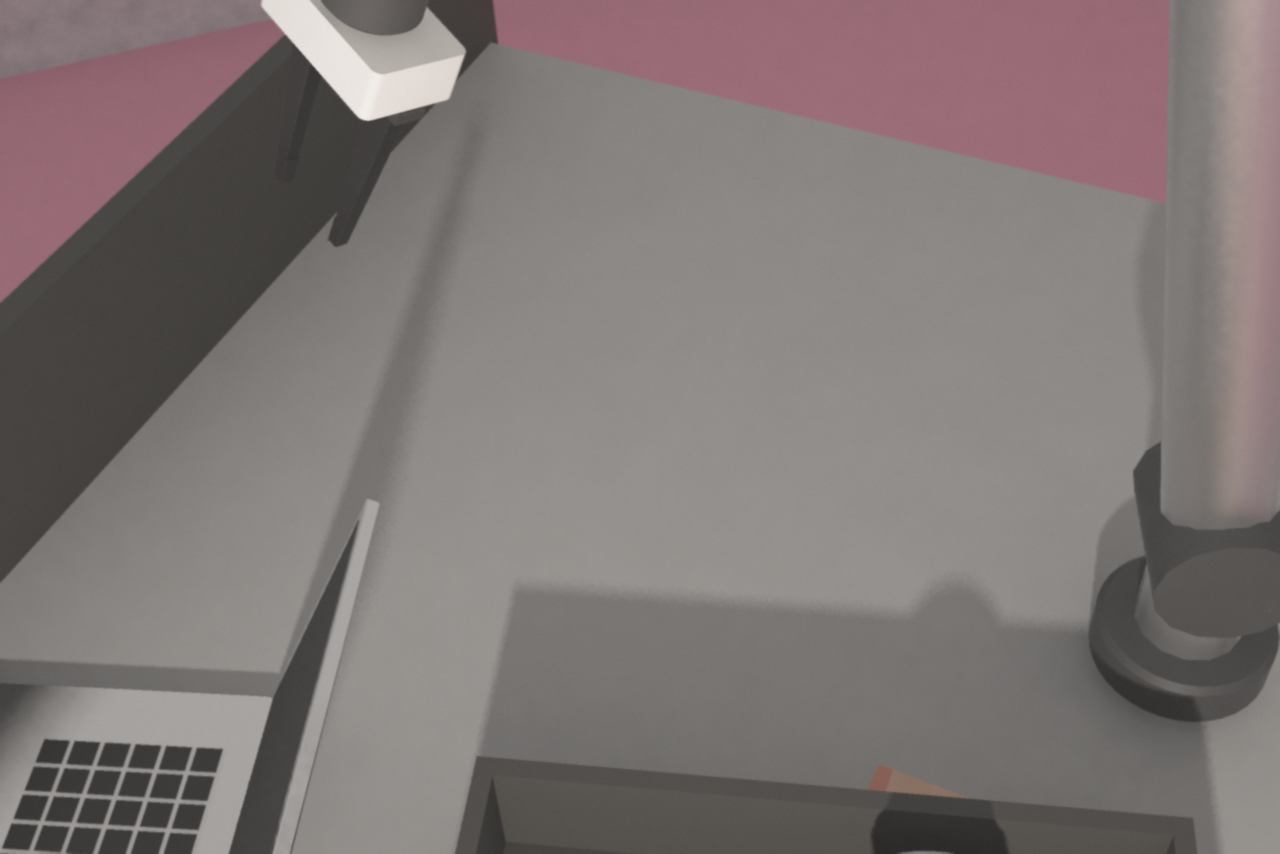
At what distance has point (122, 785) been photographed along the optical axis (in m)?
0.963

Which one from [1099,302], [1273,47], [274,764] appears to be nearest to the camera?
[1273,47]

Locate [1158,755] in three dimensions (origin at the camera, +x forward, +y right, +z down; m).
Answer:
(0.963, 0.306, 0.194)

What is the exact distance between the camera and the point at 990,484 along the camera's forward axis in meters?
1.112

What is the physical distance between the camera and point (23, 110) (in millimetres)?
3084

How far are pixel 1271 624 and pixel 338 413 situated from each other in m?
0.644

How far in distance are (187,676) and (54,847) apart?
0.135m

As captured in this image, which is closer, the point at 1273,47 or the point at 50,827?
the point at 1273,47

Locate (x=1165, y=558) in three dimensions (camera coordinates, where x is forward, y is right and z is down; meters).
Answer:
(0.894, 0.288, 0.072)

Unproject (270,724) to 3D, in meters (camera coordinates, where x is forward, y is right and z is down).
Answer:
(0.944, -0.214, 0.172)

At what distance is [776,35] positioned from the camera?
3154 mm

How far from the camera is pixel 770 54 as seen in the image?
3111 millimetres

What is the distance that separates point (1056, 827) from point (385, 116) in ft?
1.624

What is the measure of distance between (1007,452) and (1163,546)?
0.239 meters

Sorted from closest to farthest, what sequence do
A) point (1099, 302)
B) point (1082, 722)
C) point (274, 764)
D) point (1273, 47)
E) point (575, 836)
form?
point (1273, 47) < point (274, 764) < point (575, 836) < point (1082, 722) < point (1099, 302)

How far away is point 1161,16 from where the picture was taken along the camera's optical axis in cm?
314.5

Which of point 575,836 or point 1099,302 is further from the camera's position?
point 1099,302

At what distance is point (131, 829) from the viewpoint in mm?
944

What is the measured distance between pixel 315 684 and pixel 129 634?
31.9 centimetres

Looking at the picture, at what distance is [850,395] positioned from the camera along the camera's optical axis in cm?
117.6

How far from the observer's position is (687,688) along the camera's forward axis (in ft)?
3.310

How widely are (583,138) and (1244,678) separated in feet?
2.349

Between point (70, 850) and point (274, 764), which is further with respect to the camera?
point (70, 850)
